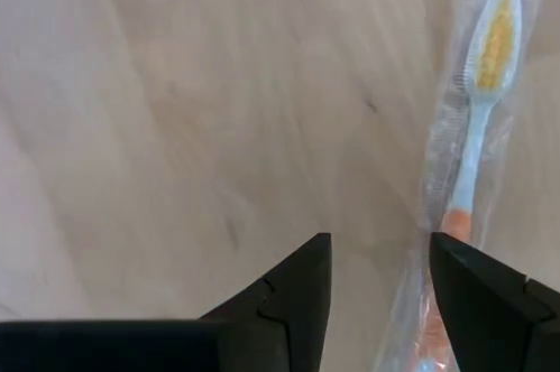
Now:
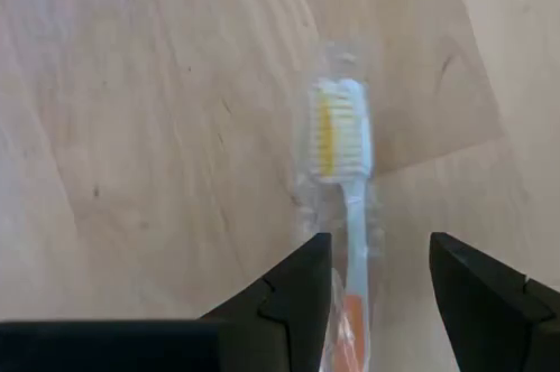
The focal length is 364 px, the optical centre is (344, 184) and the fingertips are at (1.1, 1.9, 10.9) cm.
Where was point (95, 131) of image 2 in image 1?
[168, 26]
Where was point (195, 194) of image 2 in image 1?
[272, 95]
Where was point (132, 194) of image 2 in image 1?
[206, 93]
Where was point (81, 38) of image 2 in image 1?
out of view
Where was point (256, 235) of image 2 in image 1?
[332, 142]
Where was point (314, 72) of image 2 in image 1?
out of view
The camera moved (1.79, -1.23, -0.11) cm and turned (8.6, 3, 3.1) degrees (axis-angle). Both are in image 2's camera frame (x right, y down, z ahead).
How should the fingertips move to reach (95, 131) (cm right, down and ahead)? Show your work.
Same point in image 1: (168, 26)
Lens distortion: small
Without the rotation = (168, 26) rotated by (-8.6, -3, -3.1) degrees = (147, 94)
Parallax in x = 147 - 95 = 52 px
Pixels from centre = 147 - 344 = -197 px
Depth = (focal length * move right - pixels from centre * move ahead) / parallax = (364 * 1.79 - (-197) * (-0.11)) / 52 = (651.56 - 21.67) / 52 = 629.89 / 52 = 12.1 cm
Right of the camera = (x - centre x) * depth / focal length = (95 - 344) * 12.1 / 364 = -8.3 cm
Down from the camera = (y - centre y) * depth / focal length = (131 - 184) * 12.1 / 364 = -1.8 cm
From the fingertips = (right, down, depth) - fingertips = (-8.3, -1.8, 12.1) - (1.1, 1.9, 10.9) = (-9.4, -3.7, 1.2) cm
Is that point where the fingertips would close? no
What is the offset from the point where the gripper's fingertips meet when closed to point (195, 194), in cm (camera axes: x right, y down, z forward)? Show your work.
Same point in image 1: (272, 95)
Lens distortion: small
Without the rotation = (272, 95) rotated by (-8.6, -3, -3.1) degrees = (251, 155)
Parallax in x = 251 - 195 = 56 px
Pixels from centre = 251 - 344 = -93 px
Depth = (focal length * move right - pixels from centre * move ahead) / parallax = (364 * 1.79 - (-93) * (-0.11)) / 56 = (651.56 - 10.23) / 56 = 641.33 / 56 = 11.5 cm
Right of the camera = (x - centre x) * depth / focal length = (195 - 344) * 11.5 / 364 = -4.7 cm
Down from the camera = (y - centre y) * depth / focal length = (194 - 184) * 11.5 / 364 = 0.3 cm
From the fingertips = (right, down, depth) - fingertips = (-4.7, 0.3, 11.5) - (1.1, 1.9, 10.9) = (-5.8, -1.6, 0.6) cm
Is that point where the fingertips would close? no
